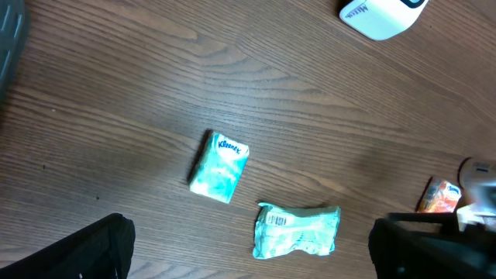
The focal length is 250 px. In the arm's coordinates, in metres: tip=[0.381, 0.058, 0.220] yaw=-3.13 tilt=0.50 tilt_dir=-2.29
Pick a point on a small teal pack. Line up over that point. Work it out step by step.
Small teal pack: at (221, 163)
Spot straight below the gripper: (184, 149)
Offset right in the picture ≈ 0.038 m
Offset up in the picture ≈ -0.014 m
Picture right, in the arm's axes = (cos(yaw), sin(yaw)) = (cos(-3.13), sin(-3.13)) = (-1.000, -0.012)
Picture up, in the arm's axes = (-sin(yaw), cos(yaw)) = (0.012, -1.000)
Move = offset right × picture right + offset up × picture up = 0.038 × (-1.000, -0.012) + (-0.014) × (0.012, -1.000) = (-0.038, 0.014) m
Target = tip + move = (0.381, 0.058) + (-0.038, 0.014) = (0.343, 0.072) m
Distance to move = √((-0.038)² + 0.014²) = 0.040 m
Lined up already (within 0.02 m)? 0.040 ≥ 0.02, so no
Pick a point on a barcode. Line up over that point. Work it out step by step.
Barcode: at (274, 220)
Spot straight below the gripper: (184, 149)
Offset right in the picture ≈ 0.110 m
Offset up in the picture ≈ -0.094 m
Picture right, in the arm's axes = (cos(yaw), sin(yaw)) = (cos(-3.13), sin(-3.13)) = (-1.000, -0.012)
Picture up, in the arm's axes = (-sin(yaw), cos(yaw)) = (0.012, -1.000)
Move = offset right × picture right + offset up × picture up = 0.110 × (-1.000, -0.012) + (-0.094) × (0.012, -1.000) = (-0.111, 0.093) m
Target = tip + move = (0.381, 0.058) + (-0.111, 0.093) = (0.270, 0.151) m
Distance to move = √((-0.111)² + 0.093²) = 0.145 m
Lined up already (within 0.02 m)? 0.145 ≥ 0.02, so no
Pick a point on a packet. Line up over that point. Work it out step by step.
Packet: at (291, 229)
Spot straight below the gripper: (184, 149)
Offset right in the picture ≈ 0.135 m
Offset up in the picture ≈ -0.109 m
Picture right, in the arm's axes = (cos(yaw), sin(yaw)) = (cos(-3.13), sin(-3.13)) = (-1.000, -0.012)
Picture up, in the arm's axes = (-sin(yaw), cos(yaw)) = (0.012, -1.000)
Move = offset right × picture right + offset up × picture up = 0.135 × (-1.000, -0.012) + (-0.109) × (0.012, -1.000) = (-0.136, 0.107) m
Target = tip + move = (0.381, 0.058) + (-0.136, 0.107) = (0.245, 0.165) m
Distance to move = √((-0.136)² + 0.107²) = 0.173 m
Lined up already (within 0.02 m)? 0.173 ≥ 0.02, so no
